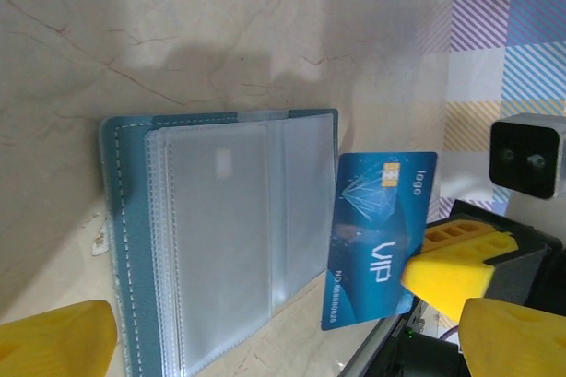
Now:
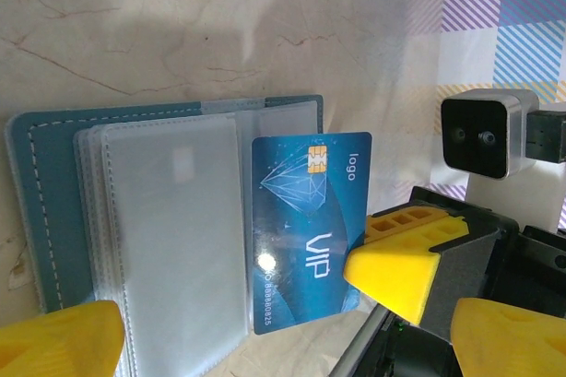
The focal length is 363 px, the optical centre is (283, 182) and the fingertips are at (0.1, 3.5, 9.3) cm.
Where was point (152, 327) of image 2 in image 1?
[196, 298]
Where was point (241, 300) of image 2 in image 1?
[266, 284]
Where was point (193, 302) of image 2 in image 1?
[227, 281]
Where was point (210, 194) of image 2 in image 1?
[244, 189]
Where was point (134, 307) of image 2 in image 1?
[183, 278]
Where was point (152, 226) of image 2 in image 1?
[199, 212]
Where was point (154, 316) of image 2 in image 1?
[198, 289]
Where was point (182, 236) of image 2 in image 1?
[221, 223]
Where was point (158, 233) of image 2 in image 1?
[203, 219]
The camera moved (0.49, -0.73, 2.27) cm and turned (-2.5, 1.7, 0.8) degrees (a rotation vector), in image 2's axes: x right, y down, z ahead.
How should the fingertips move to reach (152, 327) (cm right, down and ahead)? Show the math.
In image 1: (196, 298)
Lens distortion: small
Corrected for the turn = (196, 298) rotated by (2.5, -1.7, -0.8) degrees = (187, 283)
Parallax in y = 283 - 327 = -44 px
Pixels from centre = 283 - 182 = 101 px
Depth = (focal length * move down - pixels from centre * move ahead) / parallax = (363 * (-0.73) - 101 * 2.27) / (-44) = (-264.99 - 229.27) / (-44) = -494.26 / (-44) = 11.2 cm
Right of the camera = (x - centre x) * depth / focal length = (152 - 283) * 11.2 / 363 = -4.0 cm
Down from the camera = (y - centre y) * depth / focal length = (327 - 182) * 11.2 / 363 = 4.5 cm
Offset = (right, down, depth) - fingertips = (-4.0, 4.5, 11.2) - (0.1, 3.5, 9.3) = (-4.1, 1.0, 1.9) cm
Between the fingers? maybe
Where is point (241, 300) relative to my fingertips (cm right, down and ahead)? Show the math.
In image 1: (266, 284)
Lens distortion: small
Corrected for the turn = (266, 284) rotated by (2.5, -1.7, -0.8) degrees = (257, 268)
Parallax in y = 268 - 300 = -32 px
Pixels from centre = 268 - 182 = 86 px
Depth = (focal length * move down - pixels from centre * move ahead) / parallax = (363 * (-0.73) - 86 * 2.27) / (-32) = (-264.99 - 195.22) / (-32) = -460.21 / (-32) = 14.4 cm
Right of the camera = (x - centre x) * depth / focal length = (241 - 283) * 14.4 / 363 = -1.7 cm
Down from the camera = (y - centre y) * depth / focal length = (300 - 182) * 14.4 / 363 = 4.7 cm
Offset = (right, down, depth) - fingertips = (-1.7, 4.7, 14.4) - (0.1, 3.5, 9.3) = (-1.8, 1.2, 5.1) cm
Between the fingers? no
